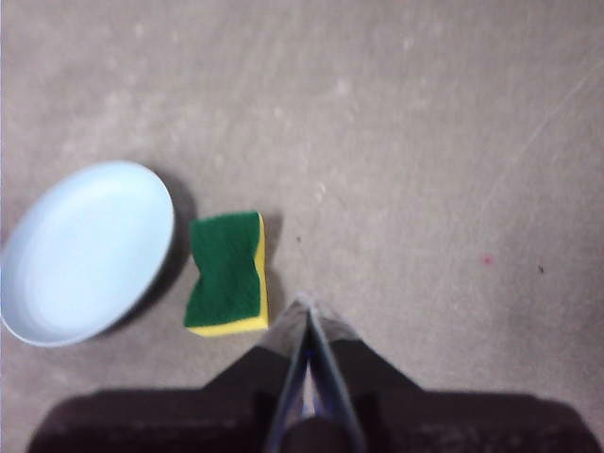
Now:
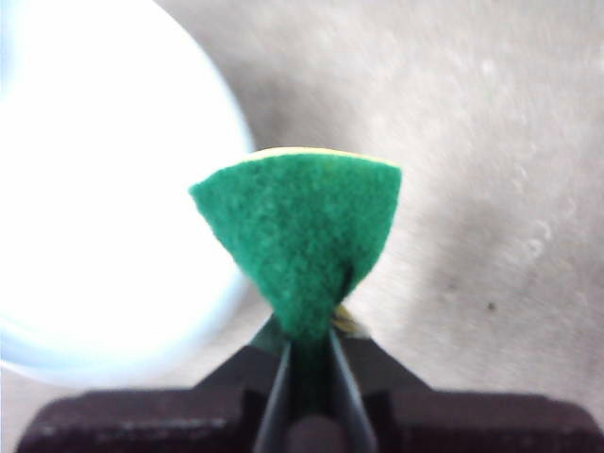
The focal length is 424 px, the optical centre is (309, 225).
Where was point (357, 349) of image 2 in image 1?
on the gripper
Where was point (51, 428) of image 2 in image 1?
on the gripper
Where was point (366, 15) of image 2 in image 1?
[203, 103]
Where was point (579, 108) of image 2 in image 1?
[330, 118]
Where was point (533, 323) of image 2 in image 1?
[322, 241]
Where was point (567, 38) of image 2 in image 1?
[318, 82]
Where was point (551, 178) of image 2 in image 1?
[320, 160]
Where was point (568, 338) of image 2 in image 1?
[342, 242]
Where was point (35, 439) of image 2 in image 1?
on the gripper
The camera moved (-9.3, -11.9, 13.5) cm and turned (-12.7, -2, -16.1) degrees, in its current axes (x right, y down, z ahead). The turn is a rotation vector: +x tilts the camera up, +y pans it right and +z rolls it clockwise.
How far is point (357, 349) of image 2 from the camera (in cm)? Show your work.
Same point in image 1: it moves with the camera, so can't triangulate
Estimated depth ≈ 9.6 cm
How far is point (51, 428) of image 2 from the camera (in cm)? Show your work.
Same point in image 1: it moves with the camera, so can't triangulate
Estimated depth ≈ 5.3 cm
